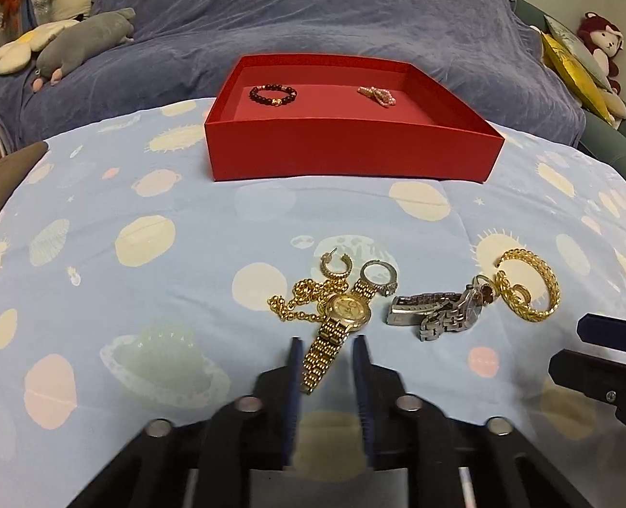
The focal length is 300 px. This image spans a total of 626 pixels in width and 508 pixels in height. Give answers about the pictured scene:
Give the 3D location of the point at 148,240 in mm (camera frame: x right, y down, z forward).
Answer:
(-107, -10, 173)

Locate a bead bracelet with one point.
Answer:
(273, 95)

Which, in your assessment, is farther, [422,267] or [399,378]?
[422,267]

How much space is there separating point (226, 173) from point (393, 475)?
214mm

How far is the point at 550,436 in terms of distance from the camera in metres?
0.10

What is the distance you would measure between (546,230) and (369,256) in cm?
18.3

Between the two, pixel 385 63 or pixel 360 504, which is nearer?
pixel 360 504

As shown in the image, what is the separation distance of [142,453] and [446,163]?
0.26 metres

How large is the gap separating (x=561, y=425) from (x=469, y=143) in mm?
213

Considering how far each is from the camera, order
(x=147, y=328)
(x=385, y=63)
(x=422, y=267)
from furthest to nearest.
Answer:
(x=385, y=63)
(x=422, y=267)
(x=147, y=328)

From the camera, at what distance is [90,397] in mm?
106

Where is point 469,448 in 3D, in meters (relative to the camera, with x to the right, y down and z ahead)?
(0.042, 0.052, 0.060)

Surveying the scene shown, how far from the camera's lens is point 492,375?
0.13 meters

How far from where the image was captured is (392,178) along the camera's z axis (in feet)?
0.75

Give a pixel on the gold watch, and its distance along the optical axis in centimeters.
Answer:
(349, 311), 14.5 centimeters

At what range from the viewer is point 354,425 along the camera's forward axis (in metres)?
0.11

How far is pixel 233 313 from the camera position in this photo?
14.5 cm

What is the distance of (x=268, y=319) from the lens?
144 mm

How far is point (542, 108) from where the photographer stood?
2.367ft
